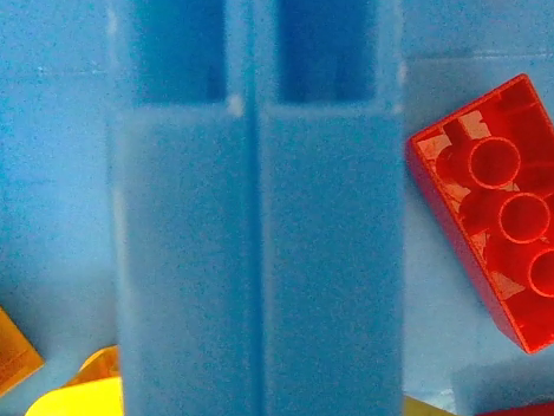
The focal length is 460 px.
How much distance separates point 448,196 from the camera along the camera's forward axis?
130mm

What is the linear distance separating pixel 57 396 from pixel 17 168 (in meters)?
0.080

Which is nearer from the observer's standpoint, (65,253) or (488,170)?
(488,170)

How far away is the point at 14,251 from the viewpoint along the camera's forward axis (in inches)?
6.31

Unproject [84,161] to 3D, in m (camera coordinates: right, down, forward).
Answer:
(-0.065, -0.016, 0.156)

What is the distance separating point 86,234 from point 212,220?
12.8 cm

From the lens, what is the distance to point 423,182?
13.6 centimetres

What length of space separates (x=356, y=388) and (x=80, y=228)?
13.7cm

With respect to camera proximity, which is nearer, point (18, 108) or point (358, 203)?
point (358, 203)

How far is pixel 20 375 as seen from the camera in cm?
14.7

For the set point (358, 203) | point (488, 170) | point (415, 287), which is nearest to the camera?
point (358, 203)

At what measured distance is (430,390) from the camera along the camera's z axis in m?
0.148

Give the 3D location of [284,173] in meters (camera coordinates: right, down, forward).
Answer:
(0.001, -0.003, 0.043)

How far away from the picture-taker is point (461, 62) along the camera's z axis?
0.469 ft

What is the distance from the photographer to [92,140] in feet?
0.510

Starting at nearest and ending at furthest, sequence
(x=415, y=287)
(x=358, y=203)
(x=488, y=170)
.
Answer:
(x=358, y=203) → (x=488, y=170) → (x=415, y=287)

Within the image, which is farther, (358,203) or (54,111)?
(54,111)

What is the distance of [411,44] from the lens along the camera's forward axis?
0.145 meters

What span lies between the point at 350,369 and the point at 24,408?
0.163m

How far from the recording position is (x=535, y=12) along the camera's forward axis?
14.0 cm

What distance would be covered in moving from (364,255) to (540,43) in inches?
5.19

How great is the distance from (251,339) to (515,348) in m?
0.133

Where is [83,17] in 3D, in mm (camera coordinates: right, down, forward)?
(-64, -63, 154)
